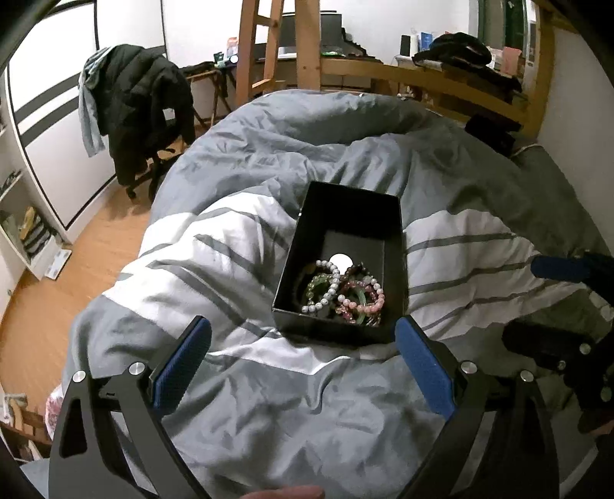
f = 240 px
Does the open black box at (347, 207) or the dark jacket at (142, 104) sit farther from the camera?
the dark jacket

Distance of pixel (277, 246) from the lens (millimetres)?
about 259 mm

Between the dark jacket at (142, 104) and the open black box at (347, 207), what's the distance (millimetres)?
about 1214 mm

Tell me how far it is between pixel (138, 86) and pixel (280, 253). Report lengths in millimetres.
about 1236 mm

